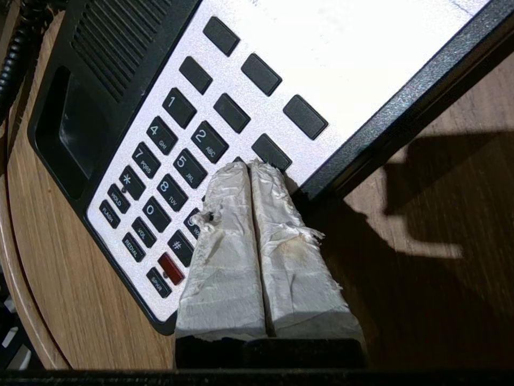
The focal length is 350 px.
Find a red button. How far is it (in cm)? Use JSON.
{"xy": [165, 261], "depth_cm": 16.3}
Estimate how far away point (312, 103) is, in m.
0.109
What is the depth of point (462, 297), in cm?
13.2
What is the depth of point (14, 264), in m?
0.295
